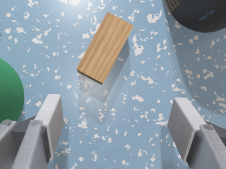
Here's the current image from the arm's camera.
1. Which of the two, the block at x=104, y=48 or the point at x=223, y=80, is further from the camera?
The point at x=223, y=80
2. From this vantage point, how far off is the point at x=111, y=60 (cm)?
13.4 centimetres
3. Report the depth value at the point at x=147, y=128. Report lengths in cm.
15.9 centimetres
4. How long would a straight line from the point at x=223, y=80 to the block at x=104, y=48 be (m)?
0.113 metres
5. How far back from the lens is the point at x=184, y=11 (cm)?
14.6 centimetres
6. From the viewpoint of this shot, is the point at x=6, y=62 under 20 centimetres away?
Yep
